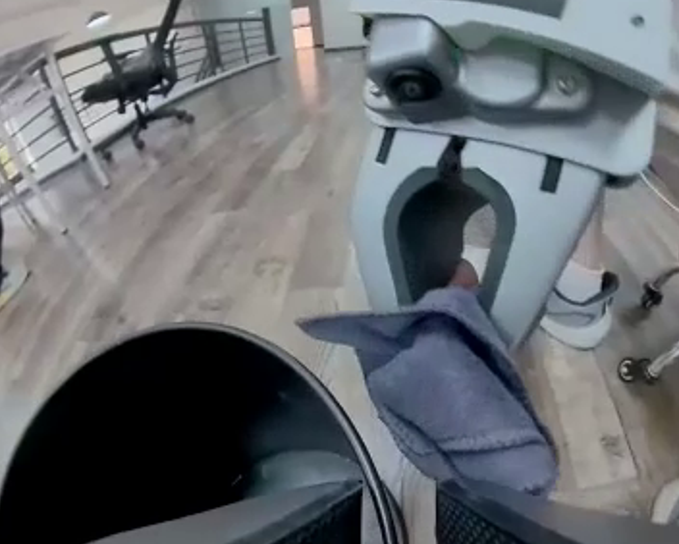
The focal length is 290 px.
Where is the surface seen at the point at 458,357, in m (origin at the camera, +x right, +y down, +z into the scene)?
(0.048, 0.035, 0.109)

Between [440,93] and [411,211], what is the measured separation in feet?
0.17

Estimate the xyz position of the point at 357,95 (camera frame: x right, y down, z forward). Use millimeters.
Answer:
(75, -1076, 1725)

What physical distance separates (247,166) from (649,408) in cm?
121.8

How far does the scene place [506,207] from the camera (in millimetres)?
109

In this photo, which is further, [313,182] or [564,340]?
[313,182]

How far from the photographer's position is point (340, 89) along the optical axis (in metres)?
1.93

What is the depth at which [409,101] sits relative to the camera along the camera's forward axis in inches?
4.64

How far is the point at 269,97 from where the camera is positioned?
6.810 feet

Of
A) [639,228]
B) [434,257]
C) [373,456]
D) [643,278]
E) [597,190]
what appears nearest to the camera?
[597,190]

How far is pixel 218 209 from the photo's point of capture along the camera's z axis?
0.82 meters

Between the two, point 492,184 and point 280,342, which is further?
point 280,342

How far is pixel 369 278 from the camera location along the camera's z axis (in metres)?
0.14

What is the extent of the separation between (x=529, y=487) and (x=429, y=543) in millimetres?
220

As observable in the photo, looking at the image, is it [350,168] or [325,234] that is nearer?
[325,234]

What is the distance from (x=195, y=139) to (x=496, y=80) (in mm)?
1781

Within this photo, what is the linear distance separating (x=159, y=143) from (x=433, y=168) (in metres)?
2.11

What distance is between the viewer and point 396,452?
0.29 m

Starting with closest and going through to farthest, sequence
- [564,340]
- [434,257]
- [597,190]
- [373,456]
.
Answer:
[597,190]
[434,257]
[373,456]
[564,340]

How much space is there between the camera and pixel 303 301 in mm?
499

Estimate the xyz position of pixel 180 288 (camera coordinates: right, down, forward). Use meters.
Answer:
(-0.331, 0.024, 0.597)

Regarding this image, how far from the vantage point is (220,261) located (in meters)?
0.64

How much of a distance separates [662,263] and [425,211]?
743mm
